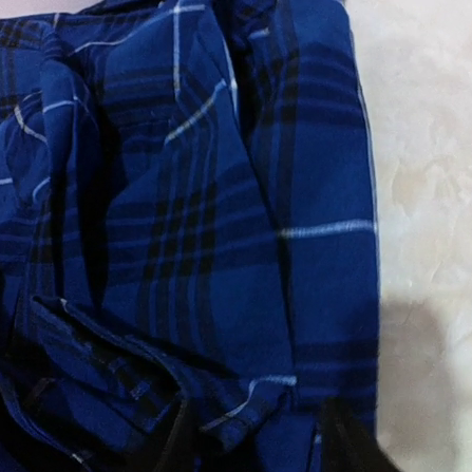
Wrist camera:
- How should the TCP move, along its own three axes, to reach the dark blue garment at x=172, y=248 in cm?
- It needs 3.3 centimeters left, 2.0 centimeters up and 6.5 centimeters forward.
